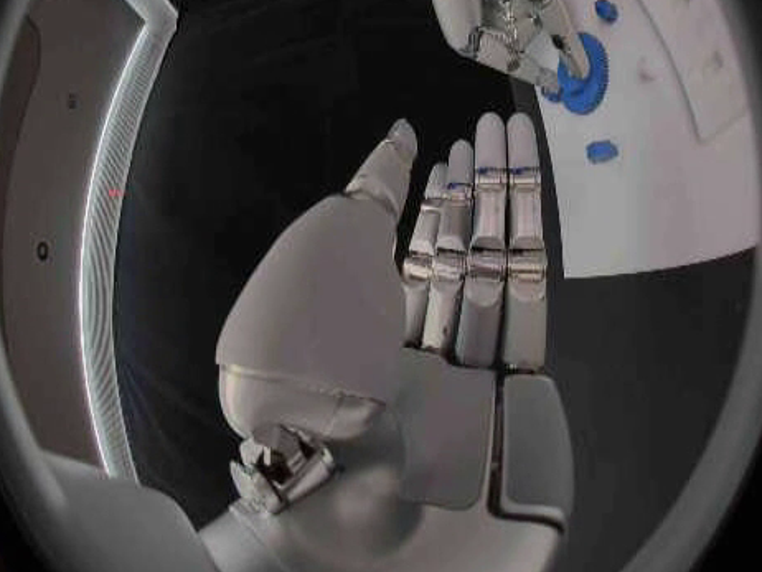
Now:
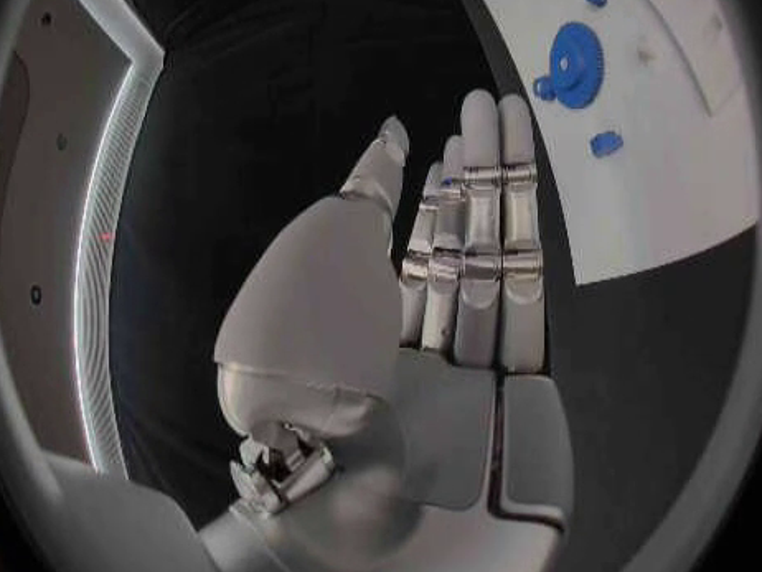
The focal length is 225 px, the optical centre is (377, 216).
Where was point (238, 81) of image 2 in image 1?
[253, 47]
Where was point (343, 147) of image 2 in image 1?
[355, 120]
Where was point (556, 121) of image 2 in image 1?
[559, 122]
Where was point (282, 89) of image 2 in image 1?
[298, 59]
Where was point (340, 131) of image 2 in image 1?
[353, 104]
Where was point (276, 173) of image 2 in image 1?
[288, 141]
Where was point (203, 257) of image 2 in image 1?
[213, 218]
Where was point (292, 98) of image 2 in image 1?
[307, 67]
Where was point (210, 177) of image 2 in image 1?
[222, 140]
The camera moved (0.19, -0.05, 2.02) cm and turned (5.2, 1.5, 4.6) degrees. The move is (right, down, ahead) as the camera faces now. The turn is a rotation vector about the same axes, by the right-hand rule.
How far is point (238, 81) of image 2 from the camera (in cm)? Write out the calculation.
Same point in image 1: (253, 47)
Lens distortion: too large to triangulate
Estimated depth ≈ 82.7 cm
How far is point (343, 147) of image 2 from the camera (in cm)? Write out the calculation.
Same point in image 1: (355, 120)
Lens distortion: too large to triangulate
Estimated depth ≈ 66.3 cm
